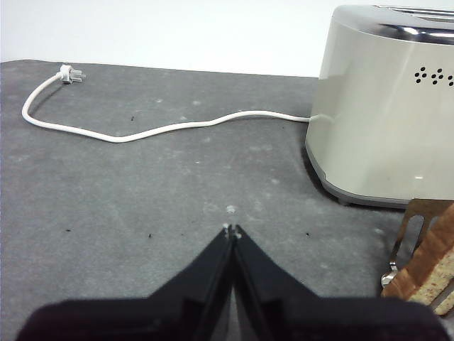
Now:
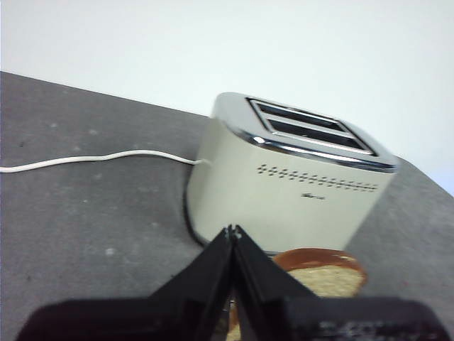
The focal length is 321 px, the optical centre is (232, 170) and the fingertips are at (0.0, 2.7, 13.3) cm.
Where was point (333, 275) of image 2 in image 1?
out of view
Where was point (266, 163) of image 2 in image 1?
[425, 64]
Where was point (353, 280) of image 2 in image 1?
out of view
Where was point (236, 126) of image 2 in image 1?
[373, 22]
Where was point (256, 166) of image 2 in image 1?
[413, 72]
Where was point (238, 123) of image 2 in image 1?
[376, 18]
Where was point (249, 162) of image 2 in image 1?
[402, 67]
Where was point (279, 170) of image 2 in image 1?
[447, 73]
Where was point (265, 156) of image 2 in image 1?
[424, 54]
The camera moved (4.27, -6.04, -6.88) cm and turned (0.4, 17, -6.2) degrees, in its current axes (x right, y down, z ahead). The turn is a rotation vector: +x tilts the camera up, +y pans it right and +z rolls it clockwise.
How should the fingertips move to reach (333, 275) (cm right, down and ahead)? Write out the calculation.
Same point in image 1: out of view, so can't triangulate
Estimated depth ~ 28.3 cm
Right of the camera ~ 8.9 cm
Down from the camera ~ 9.1 cm
Offset = (right, down, depth) - fingertips = (8.9, 9.1, 28.3) - (0.0, 2.7, 13.3) = (8.9, 6.4, 15.0) cm
Would the fingertips close on that exact spot? no
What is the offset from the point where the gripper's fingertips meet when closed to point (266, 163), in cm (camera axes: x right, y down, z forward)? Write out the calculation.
Same point in image 1: (425, 64)
Lens distortion: small
Corrected for the turn = (425, 64) rotated by (-0.4, -17, 6.2) degrees = (321, 93)
Disparity in y = 93 - 163 = -70 px
Pixels from centre = 93 - 170 = -77 px
Depth = (focal length * move down - pixels from centre * move ahead) / disparity = (321 * (-6.04) - (-77) * (-6.88)) / (-70) = (-1938.84 - 529.76) / (-70) = -2468.6 / (-70) = 35.3 cm
Right of the camera = (x - centre x) * depth / focal length = (266 - 232) * 35.3 / 321 = 3.7 cm
Down from the camera = (y - centre y) * depth / focal length = (163 - 170) * 35.3 / 321 = -0.8 cm
Offset = (right, down, depth) - fingertips = (3.7, -0.8, 35.3) - (0.0, 2.7, 13.3) = (3.7, -3.5, 22.0) cm
Would the fingertips close on that exact spot? no
